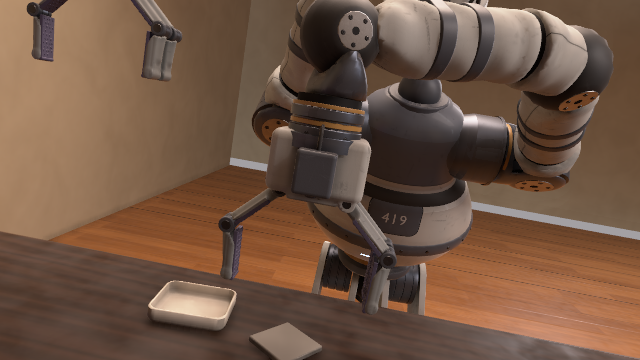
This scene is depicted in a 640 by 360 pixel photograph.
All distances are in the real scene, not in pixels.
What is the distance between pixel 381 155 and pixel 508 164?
20.7 cm

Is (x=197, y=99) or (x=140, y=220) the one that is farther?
(x=197, y=99)

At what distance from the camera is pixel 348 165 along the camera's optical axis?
13.41 inches

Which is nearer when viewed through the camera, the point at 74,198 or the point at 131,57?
the point at 74,198

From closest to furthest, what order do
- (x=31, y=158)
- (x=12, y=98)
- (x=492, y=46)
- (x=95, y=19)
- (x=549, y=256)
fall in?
(x=492, y=46) < (x=12, y=98) < (x=31, y=158) < (x=95, y=19) < (x=549, y=256)

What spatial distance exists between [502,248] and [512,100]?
2.930m

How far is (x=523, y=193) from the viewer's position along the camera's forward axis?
20.217 feet

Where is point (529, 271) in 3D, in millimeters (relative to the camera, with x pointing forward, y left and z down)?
(3339, -1679, 733)

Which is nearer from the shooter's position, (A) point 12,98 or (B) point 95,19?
(A) point 12,98

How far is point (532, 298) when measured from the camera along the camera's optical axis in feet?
9.089

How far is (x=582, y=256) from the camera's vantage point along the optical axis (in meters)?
4.106

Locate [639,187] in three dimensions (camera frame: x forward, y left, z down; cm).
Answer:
(600.5, -460.5, 10.8)

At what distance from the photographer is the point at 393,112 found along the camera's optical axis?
2.170ft

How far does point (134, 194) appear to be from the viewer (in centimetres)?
327.8

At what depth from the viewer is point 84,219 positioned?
2690 millimetres

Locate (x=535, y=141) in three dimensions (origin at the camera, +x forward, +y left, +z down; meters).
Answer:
(0.563, -0.291, -0.052)

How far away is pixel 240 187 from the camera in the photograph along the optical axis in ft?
14.889

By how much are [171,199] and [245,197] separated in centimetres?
75.4

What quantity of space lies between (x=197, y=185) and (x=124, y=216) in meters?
1.324

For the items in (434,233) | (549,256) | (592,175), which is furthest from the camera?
(592,175)

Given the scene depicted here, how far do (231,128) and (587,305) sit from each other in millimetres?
4326

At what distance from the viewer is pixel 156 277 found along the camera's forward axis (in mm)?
483

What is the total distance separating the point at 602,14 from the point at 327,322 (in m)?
6.936
